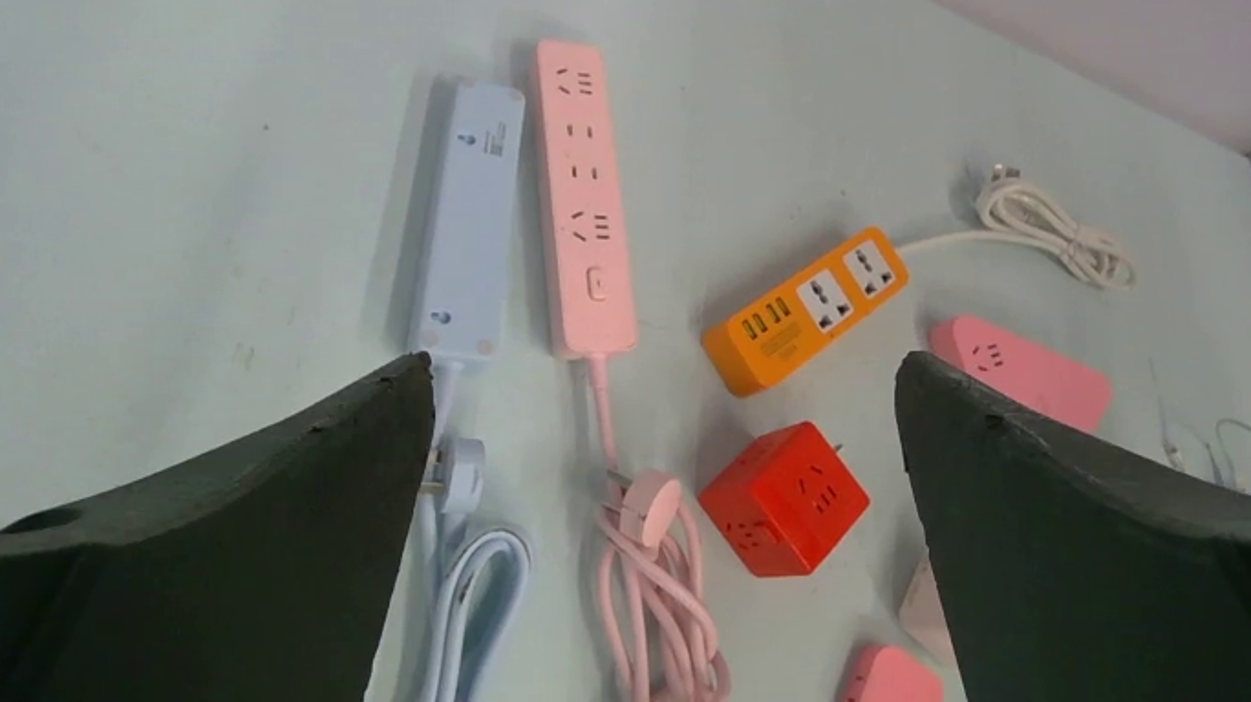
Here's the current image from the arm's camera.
Explaining to a person looking back at the camera: is the pink power strip located at [1050, 382] on their right or left relative to the red cube adapter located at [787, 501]?
left

Pushing the pink power strip located at [1050, 382] rightward: does that bring it nearer the image centre?
no

